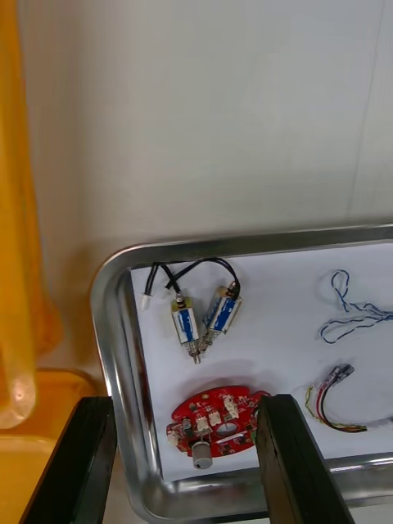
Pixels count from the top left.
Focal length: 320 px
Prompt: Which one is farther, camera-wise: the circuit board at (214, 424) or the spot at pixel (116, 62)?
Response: the circuit board at (214, 424)

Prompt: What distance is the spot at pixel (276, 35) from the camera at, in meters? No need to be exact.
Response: around 0.18 meters

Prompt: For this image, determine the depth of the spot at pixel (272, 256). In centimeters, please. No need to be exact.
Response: around 23 centimeters

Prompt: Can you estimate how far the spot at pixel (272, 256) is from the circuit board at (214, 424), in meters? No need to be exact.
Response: around 0.14 meters

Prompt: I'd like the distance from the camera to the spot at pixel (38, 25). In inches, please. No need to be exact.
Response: around 7 inches

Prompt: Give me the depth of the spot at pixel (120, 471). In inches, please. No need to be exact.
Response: around 11 inches

